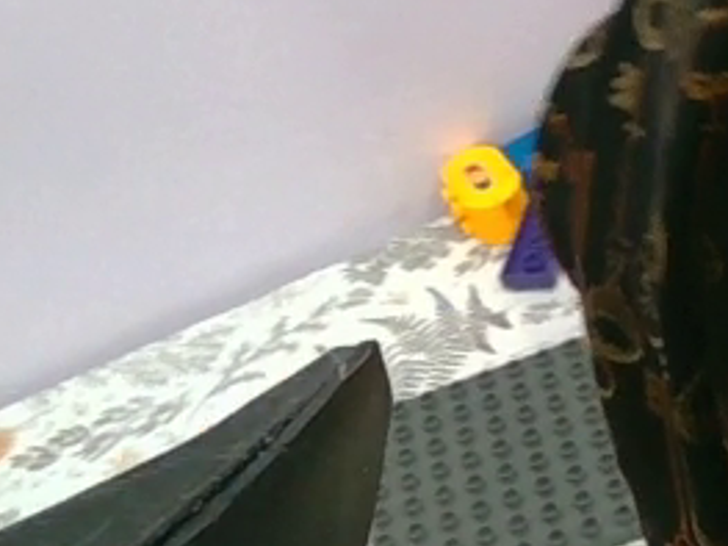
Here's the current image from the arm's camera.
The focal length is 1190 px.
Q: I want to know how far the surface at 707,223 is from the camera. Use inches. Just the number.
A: 4.3
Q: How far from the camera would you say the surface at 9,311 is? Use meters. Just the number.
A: 0.758
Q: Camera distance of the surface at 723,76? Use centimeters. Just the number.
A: 10.2
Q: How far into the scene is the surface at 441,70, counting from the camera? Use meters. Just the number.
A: 0.711
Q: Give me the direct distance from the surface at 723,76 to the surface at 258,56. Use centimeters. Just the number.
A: 59.9
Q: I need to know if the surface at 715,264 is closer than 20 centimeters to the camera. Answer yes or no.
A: Yes
